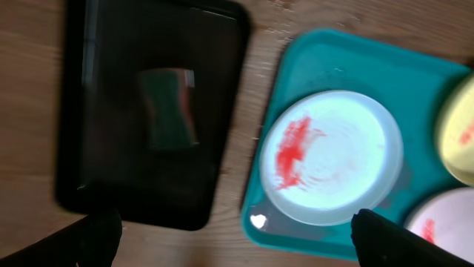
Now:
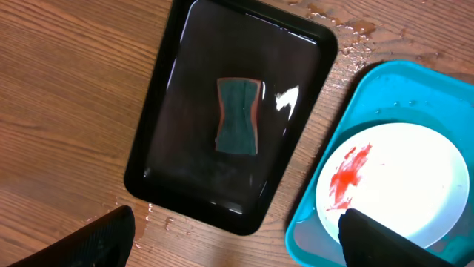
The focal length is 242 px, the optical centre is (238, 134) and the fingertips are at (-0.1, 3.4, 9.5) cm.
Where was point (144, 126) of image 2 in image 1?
[68, 136]
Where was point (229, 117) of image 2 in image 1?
[157, 112]
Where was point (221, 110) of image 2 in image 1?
[147, 106]
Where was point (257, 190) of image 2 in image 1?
[204, 182]
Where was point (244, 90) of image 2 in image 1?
[166, 82]
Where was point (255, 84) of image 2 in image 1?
[176, 73]
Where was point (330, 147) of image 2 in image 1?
[268, 126]
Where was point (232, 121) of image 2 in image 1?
[160, 116]
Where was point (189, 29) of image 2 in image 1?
[97, 22]
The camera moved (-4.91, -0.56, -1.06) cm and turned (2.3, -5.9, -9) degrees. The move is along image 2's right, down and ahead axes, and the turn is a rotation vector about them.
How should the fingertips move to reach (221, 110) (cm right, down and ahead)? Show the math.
Match in image 1: (147, 106)
Lens distortion: small
Without the rotation = (147, 106) rotated by (-2.3, 5.9, 9) degrees = (179, 105)
Parallax in x = 179 - 221 = -42 px
Pixels from centre = 179 - 238 = -59 px
Depth = (focal length * move right - pixels from centre * move ahead) / parallax = (242 * (-4.91) - (-59) * (-1.06)) / (-42) = (-1188.22 - 62.54) / (-42) = -1250.76 / (-42) = 29.8 cm
Right of the camera = (x - centre x) * depth / focal length = (221 - 238) * 29.8 / 242 = -2.1 cm
Down from the camera = (y - centre y) * depth / focal length = (110 - 134) * 29.8 / 242 = -3.0 cm
Offset = (right, down, depth) - fingertips = (-2.1, -3.0, 29.8) - (-0.1, 3.4, 9.5) = (-2.0, -6.4, 20.3) cm
Would the fingertips close on that exact spot? no
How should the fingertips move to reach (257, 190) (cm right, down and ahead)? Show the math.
Match in image 1: (204, 182)
Lens distortion: small
Without the rotation = (204, 182) rotated by (-2.3, 5.9, 9) degrees = (221, 188)
Parallax in x = 221 - 257 = -36 px
Pixels from centre = 221 - 238 = -17 px
Depth = (focal length * move right - pixels from centre * move ahead) / parallax = (242 * (-4.91) - (-17) * (-1.06)) / (-36) = (-1188.22 - 18.02) / (-36) = -1206.24 / (-36) = 33.5 cm
Right of the camera = (x - centre x) * depth / focal length = (257 - 238) * 33.5 / 242 = 2.6 cm
Down from the camera = (y - centre y) * depth / focal length = (190 - 134) * 33.5 / 242 = 7.8 cm
Offset = (right, down, depth) - fingertips = (2.6, 7.8, 33.5) - (-0.1, 3.4, 9.5) = (2.7, 4.4, 24.0) cm
Would the fingertips close on that exact spot? no
